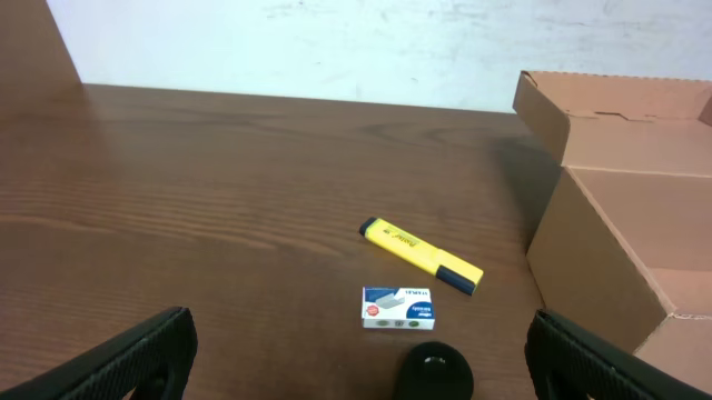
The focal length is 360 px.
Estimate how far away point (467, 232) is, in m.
0.360
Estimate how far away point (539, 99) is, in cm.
33.1
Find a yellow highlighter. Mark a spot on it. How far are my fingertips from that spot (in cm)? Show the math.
Where the fingertips would meet: pixel (355, 328), depth ≈ 9.5 cm
Yellow highlighter: pixel (451, 270), depth ≈ 30.1 cm
Forward = object depth − fingertip depth = 30.1 − 9.5 = 20.6 cm
Right of the fingertips ≈ 7.8 cm
Down from the fingertips ≈ 2.4 cm
Distance = √(forward² + right² + down²) = √(20.6² + 7.8² + 2.4²) = 22.2 cm
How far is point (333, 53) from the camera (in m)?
0.568
